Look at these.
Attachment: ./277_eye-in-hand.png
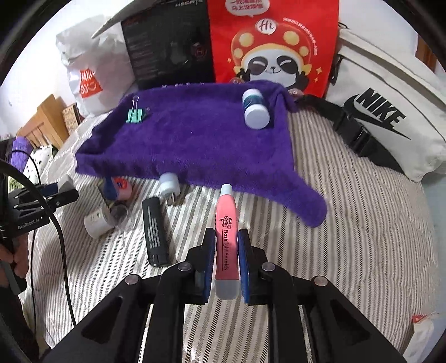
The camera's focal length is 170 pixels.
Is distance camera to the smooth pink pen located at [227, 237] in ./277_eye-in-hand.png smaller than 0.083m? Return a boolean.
false
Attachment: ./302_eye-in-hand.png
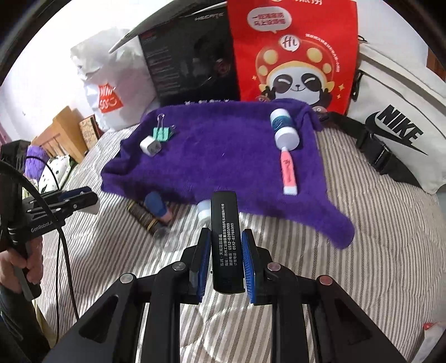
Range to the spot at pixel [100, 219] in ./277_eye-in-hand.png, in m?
0.152m
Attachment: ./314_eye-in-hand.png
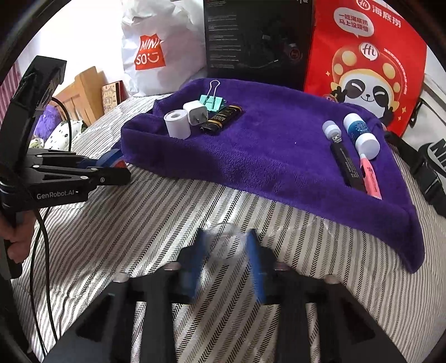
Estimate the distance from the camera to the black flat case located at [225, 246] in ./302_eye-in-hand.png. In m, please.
0.112m
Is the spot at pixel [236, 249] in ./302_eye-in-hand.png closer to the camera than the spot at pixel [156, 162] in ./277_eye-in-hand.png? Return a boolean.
true
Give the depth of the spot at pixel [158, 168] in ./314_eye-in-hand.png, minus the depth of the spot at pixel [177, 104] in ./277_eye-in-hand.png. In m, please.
-0.132m
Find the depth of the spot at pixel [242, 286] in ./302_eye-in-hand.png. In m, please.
0.100m
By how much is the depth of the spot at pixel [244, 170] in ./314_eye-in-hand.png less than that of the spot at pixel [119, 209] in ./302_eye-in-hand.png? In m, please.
0.103m
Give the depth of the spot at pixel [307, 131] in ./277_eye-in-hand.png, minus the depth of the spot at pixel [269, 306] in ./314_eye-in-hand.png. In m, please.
0.153m
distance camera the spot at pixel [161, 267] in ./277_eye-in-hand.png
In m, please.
0.146m
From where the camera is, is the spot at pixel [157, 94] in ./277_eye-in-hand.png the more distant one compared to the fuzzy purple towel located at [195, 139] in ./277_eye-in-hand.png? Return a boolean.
true
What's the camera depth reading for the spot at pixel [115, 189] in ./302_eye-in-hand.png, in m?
0.243m
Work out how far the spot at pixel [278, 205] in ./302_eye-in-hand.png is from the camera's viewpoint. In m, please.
0.171m
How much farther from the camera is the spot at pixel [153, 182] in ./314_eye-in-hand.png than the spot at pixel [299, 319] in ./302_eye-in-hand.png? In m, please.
0.121m
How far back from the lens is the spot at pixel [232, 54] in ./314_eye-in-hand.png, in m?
0.265m
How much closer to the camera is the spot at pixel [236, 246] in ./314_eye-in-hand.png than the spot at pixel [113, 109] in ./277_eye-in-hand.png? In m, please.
0.233m
